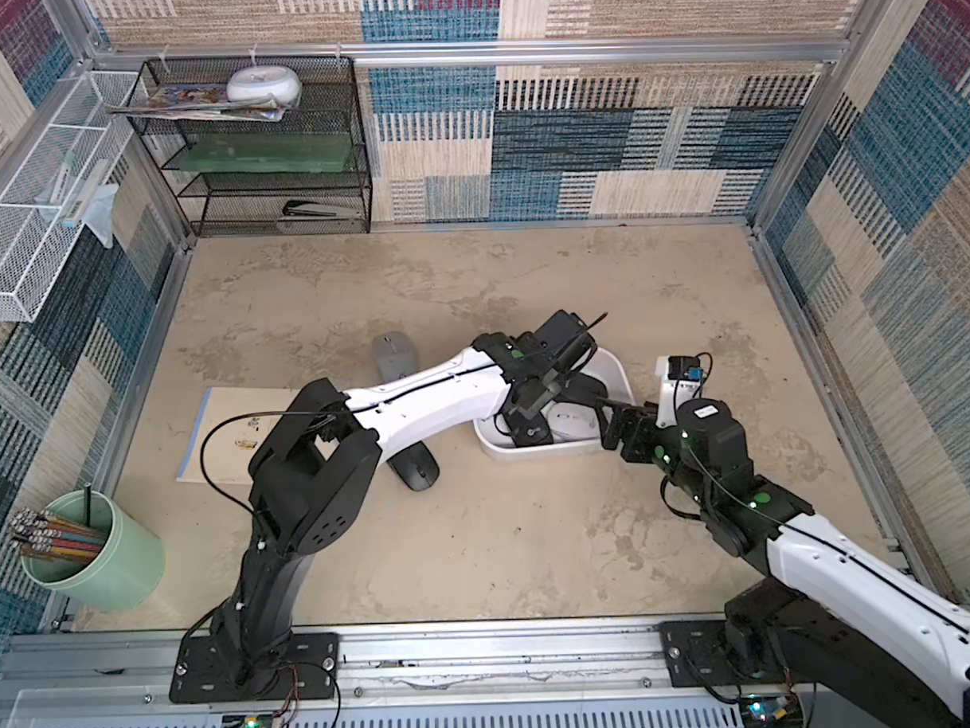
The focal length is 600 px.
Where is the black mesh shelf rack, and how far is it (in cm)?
(275, 143), 109.2 cm
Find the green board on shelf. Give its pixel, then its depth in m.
(263, 153), 0.986 m
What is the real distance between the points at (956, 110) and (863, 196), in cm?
20.0
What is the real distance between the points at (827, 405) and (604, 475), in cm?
40.5
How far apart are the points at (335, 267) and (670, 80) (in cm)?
69.1
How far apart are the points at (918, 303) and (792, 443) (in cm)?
26.8
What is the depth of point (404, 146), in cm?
112.6
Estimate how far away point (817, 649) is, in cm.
58.9
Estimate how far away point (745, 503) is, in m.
0.63
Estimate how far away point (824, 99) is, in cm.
102.3
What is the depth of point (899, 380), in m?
0.89
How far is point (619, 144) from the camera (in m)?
1.13
